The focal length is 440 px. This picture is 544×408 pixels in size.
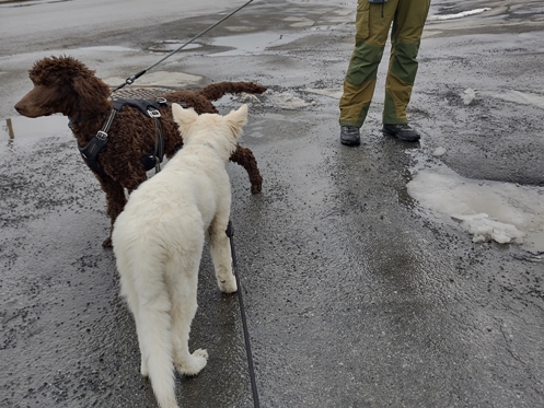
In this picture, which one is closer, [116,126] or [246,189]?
[116,126]

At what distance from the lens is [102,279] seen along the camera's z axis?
10.8 ft

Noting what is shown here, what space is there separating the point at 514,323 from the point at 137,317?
2190mm

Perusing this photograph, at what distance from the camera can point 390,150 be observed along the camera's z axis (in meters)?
4.99

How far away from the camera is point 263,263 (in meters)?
3.38

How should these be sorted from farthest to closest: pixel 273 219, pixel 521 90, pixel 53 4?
pixel 53 4, pixel 521 90, pixel 273 219

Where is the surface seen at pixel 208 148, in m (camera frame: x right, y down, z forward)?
(-0.42, -0.37, 2.96)

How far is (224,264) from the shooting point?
9.87 ft

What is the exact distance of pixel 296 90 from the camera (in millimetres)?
6983

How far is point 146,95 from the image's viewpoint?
20.0 feet

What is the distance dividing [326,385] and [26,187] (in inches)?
146

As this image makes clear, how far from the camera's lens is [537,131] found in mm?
5144

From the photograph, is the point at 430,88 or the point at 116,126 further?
the point at 430,88

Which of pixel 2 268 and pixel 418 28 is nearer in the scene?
pixel 2 268

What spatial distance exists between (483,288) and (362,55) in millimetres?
2999

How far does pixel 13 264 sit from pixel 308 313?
2.31 m

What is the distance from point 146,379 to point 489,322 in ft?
6.72

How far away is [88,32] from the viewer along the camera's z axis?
39.6 ft

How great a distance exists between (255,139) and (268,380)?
11.4ft

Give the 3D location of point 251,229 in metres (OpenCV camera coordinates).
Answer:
(-0.18, 0.21, 3.80)

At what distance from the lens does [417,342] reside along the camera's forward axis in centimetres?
258

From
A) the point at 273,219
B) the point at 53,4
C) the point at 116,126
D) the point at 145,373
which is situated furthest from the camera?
the point at 53,4

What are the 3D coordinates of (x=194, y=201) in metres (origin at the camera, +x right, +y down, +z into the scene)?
(-0.43, -0.01, 2.47)
